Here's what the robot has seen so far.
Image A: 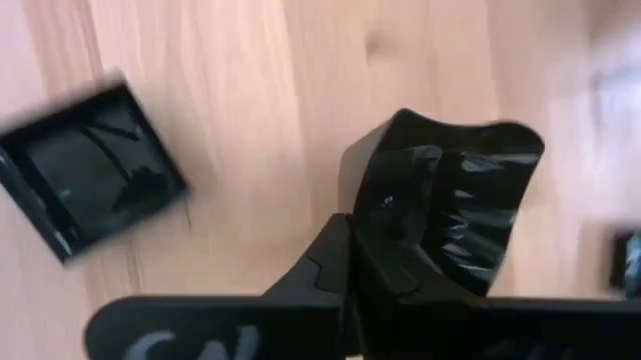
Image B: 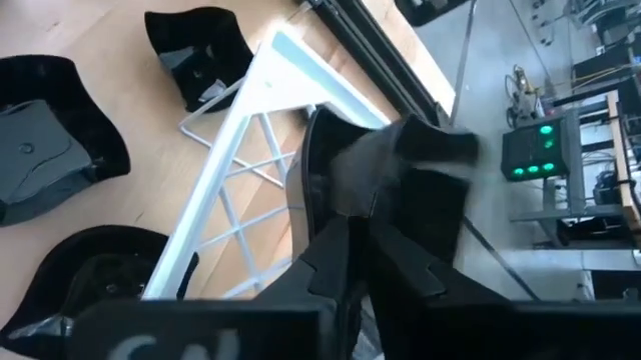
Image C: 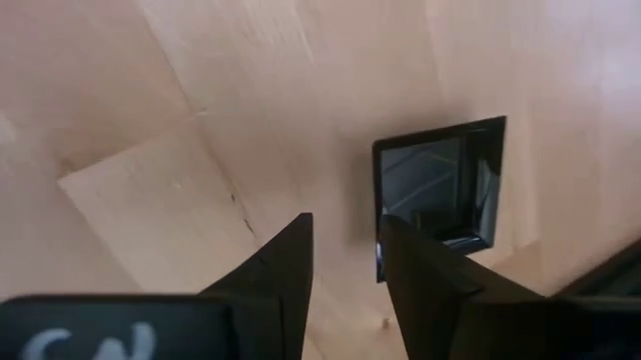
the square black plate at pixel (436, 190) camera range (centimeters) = 14.3
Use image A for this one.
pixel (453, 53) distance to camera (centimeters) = 21.3
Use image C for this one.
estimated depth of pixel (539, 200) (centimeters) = 17.9
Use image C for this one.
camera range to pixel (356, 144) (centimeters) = 13.4
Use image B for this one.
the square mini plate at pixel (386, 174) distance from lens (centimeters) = 11.0
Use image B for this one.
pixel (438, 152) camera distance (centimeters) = 11.8
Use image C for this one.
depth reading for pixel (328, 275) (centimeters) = 14.7
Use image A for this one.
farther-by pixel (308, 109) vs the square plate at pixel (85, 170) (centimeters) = 4.3
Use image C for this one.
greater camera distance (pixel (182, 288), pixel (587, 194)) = pixel (587, 194)
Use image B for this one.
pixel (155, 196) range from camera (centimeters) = 26.5
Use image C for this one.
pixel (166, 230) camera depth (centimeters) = 11.9
